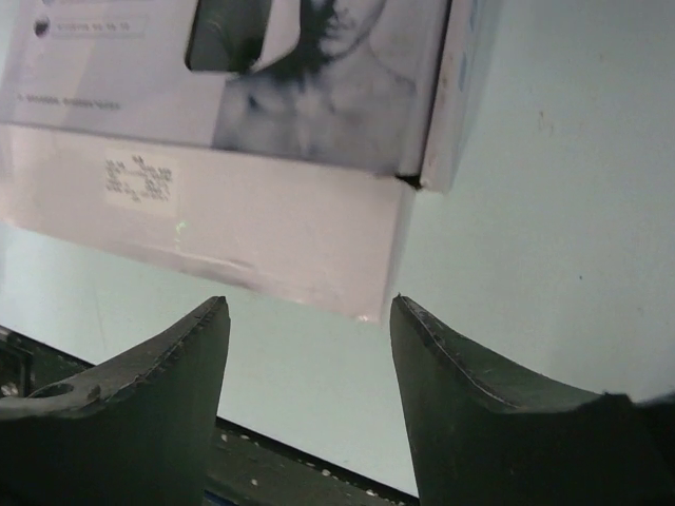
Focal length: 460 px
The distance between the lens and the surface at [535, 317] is 25 centimetres.
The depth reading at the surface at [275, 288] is 20 centimetres.
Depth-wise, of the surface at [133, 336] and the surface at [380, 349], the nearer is the surface at [380, 349].
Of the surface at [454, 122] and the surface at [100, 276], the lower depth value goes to the surface at [454, 122].
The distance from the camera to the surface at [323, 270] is 19 centimetres.
